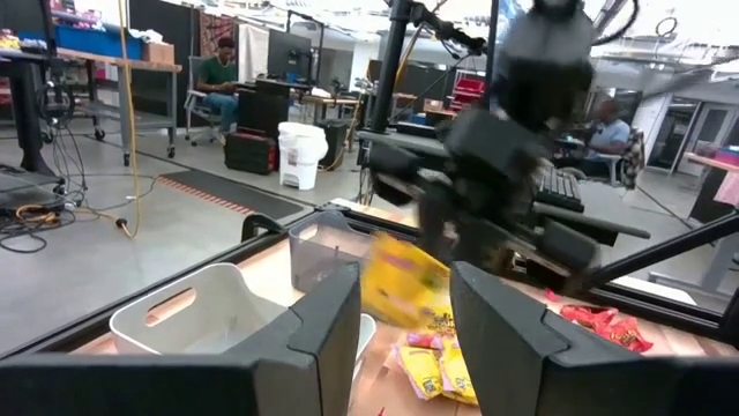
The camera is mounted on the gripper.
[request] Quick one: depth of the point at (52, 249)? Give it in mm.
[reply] Approximately 2100 mm
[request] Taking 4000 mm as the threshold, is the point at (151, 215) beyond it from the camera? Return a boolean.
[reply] False
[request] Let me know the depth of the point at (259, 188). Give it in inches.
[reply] Approximately 144.3 in
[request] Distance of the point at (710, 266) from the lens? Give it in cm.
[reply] Approximately 289.5 cm
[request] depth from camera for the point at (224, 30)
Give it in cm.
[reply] Approximately 486.5 cm
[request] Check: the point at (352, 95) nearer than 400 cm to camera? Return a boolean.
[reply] False
